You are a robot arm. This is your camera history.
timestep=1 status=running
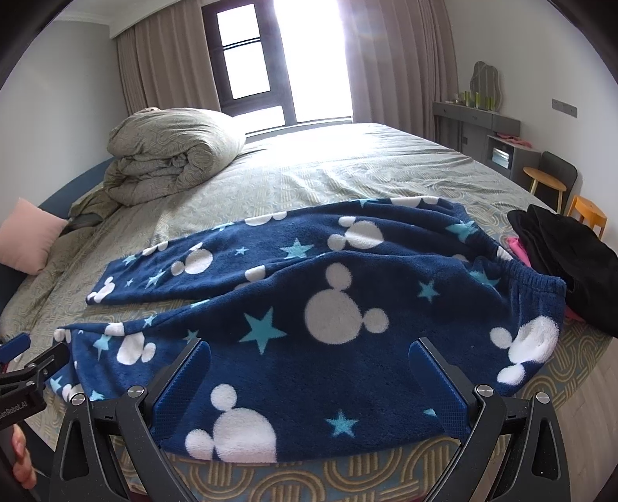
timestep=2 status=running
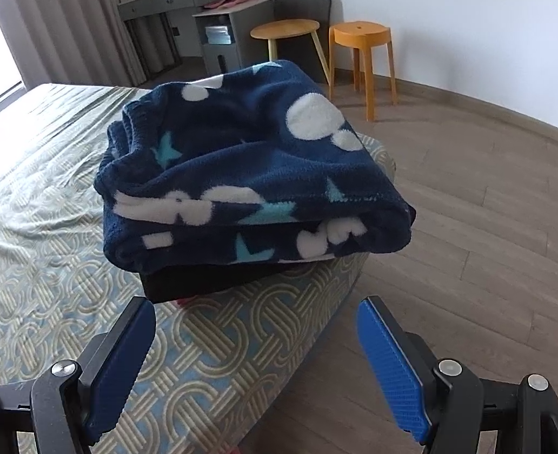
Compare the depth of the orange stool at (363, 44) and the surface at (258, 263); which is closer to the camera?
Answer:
the surface at (258, 263)
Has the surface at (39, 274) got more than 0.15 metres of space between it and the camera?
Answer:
yes
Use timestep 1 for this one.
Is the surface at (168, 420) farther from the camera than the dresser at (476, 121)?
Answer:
no
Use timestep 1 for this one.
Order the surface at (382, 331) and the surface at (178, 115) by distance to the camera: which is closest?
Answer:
the surface at (382, 331)
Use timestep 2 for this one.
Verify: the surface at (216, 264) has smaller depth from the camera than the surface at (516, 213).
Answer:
yes
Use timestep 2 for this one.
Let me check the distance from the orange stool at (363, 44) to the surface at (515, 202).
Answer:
0.911 metres
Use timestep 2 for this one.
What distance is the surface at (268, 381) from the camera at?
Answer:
0.290 metres
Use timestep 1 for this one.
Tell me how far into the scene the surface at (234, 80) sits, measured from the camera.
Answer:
1.932 metres
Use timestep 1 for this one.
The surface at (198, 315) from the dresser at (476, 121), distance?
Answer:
2.356 metres
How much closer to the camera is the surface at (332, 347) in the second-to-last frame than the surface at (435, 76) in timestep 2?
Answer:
1.326 metres
